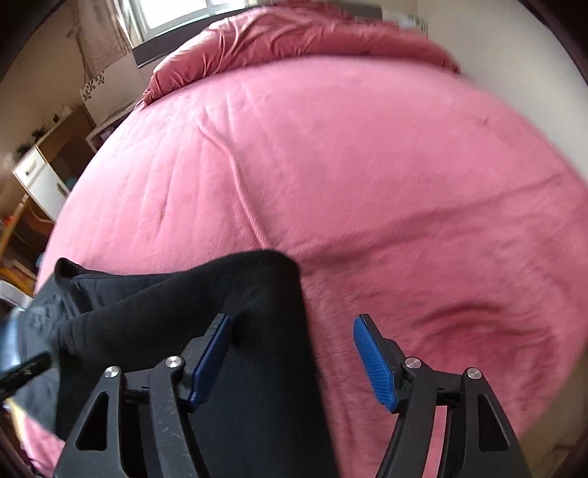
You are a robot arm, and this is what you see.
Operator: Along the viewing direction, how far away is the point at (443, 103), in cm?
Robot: It's about 32.6 cm away.
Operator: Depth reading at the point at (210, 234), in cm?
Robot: It's roughly 19.6 cm from the lens.
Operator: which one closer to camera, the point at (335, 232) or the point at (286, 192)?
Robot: Closer: the point at (335, 232)
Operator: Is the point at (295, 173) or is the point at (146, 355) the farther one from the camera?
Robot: The point at (295, 173) is deeper.
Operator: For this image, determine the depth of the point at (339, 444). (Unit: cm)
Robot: That's 10.3 cm.
